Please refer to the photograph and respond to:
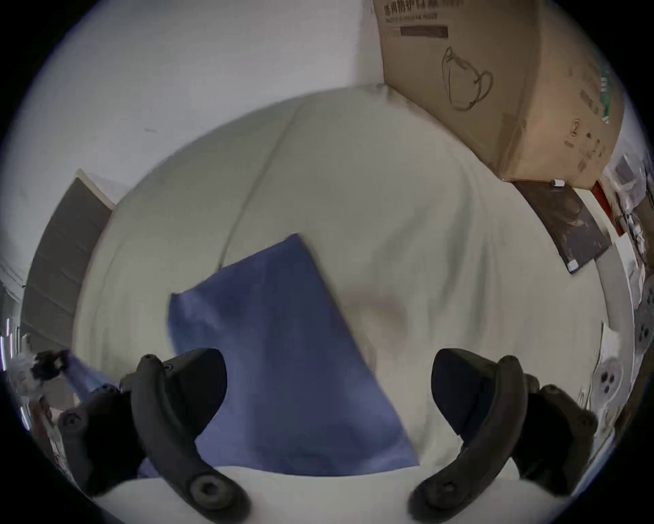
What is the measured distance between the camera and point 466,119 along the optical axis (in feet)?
0.726

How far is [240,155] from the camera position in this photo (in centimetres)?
33.4

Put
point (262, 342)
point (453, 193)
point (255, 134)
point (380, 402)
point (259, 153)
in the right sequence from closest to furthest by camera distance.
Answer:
point (380, 402), point (262, 342), point (453, 193), point (259, 153), point (255, 134)

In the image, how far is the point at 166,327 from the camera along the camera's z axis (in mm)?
181

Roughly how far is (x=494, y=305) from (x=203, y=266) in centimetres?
32.1

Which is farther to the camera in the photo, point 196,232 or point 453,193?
point 196,232

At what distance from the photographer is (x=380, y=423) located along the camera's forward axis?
111 mm

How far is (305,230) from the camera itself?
0.205 m

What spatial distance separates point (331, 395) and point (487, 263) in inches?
7.42

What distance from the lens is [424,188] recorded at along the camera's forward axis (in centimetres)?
20.6

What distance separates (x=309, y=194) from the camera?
23.1cm

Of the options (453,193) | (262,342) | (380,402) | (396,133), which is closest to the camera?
(380,402)

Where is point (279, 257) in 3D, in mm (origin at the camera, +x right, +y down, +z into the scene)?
(-49, -5, 194)

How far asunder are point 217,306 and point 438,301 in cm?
21.5

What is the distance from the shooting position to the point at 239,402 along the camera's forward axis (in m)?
0.133

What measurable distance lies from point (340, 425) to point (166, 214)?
45.3 centimetres

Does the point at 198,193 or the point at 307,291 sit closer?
the point at 307,291

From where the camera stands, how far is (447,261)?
161mm

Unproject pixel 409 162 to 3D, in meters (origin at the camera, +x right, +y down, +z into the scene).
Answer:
(0.116, -0.140, 0.233)

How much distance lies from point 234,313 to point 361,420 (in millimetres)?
150

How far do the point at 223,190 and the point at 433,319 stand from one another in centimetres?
34.0

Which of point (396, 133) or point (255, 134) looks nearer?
point (396, 133)

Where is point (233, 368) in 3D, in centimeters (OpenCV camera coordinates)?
(-8.7, 9.8, 14.9)
